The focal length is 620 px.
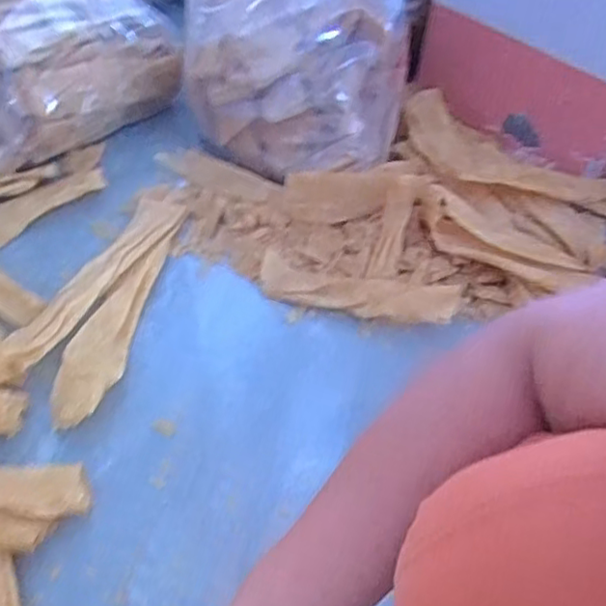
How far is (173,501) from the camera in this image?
678 millimetres

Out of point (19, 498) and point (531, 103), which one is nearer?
point (19, 498)

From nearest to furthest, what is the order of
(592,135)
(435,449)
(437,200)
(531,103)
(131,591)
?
(435,449) < (131,591) < (437,200) < (592,135) < (531,103)

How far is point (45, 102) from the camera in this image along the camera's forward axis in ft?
3.111

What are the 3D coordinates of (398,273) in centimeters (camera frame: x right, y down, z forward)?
(13.6, -4.0, 89.9)

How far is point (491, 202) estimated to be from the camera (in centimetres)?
95.5

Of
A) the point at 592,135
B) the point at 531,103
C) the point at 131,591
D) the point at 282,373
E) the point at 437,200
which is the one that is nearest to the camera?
the point at 131,591

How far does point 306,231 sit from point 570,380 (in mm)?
695

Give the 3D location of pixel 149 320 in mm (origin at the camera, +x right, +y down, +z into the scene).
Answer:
(-217, 26, 867)

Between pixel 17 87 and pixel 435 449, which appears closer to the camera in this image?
pixel 435 449

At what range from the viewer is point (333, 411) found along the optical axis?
76.1 cm

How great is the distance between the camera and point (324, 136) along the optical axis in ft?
3.255

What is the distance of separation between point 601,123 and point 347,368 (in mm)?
580

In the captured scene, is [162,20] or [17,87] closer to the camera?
[17,87]

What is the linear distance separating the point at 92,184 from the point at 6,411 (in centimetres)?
43.0

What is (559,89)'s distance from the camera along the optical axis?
1004mm

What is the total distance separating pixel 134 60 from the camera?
1.109 metres

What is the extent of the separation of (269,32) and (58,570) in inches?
30.91

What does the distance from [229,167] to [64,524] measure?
618mm

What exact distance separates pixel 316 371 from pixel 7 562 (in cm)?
41.3

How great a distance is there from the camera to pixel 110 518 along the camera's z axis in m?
0.659

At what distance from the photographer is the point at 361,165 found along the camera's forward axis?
0.977 metres

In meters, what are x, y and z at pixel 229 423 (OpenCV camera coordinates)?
(-0.092, 0.150, 0.757)
